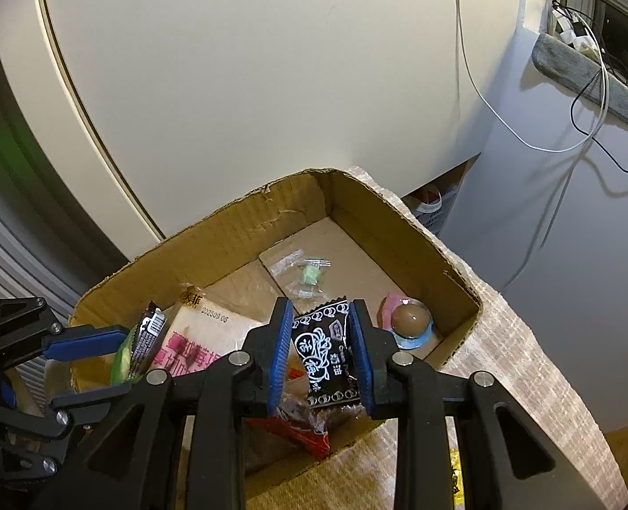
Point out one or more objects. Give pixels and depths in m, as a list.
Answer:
- open cardboard box (236,233): 0.211 m
- brown jelly cup (409,319): 0.181 m

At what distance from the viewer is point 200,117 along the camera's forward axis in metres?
0.178

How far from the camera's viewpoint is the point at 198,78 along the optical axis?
15.2cm

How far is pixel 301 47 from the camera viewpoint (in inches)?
6.85

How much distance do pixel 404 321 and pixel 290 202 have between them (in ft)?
0.427

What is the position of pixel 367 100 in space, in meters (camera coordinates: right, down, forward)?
(0.057, -0.163, 0.253)

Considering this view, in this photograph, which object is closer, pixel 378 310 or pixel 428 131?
pixel 378 310

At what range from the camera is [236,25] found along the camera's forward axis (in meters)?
0.135

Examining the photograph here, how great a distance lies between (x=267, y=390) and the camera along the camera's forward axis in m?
0.070

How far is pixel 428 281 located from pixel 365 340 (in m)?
0.106

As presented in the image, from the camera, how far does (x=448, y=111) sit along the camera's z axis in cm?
33.8

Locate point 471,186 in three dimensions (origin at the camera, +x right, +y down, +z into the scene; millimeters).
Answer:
(398, -168, 590)

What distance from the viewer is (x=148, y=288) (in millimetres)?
188

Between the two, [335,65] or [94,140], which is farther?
[335,65]

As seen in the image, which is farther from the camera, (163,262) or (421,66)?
(421,66)

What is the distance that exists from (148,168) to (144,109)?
0.051 m

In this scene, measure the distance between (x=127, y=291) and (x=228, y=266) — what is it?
0.090m

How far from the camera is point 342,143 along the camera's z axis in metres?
0.282
